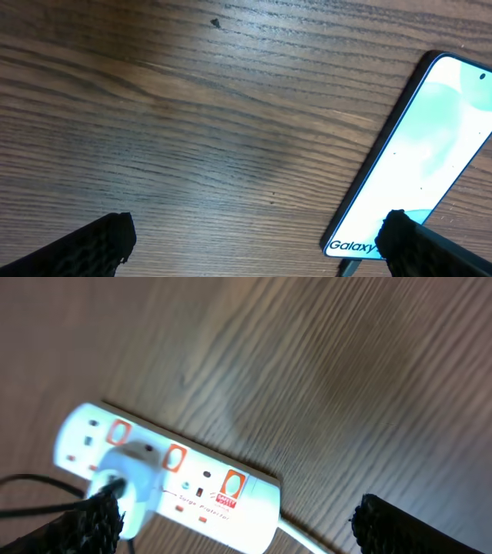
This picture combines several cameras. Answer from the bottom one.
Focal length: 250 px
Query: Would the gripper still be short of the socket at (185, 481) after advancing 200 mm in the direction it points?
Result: no
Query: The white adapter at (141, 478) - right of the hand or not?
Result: no
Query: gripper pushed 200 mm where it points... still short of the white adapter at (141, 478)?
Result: no
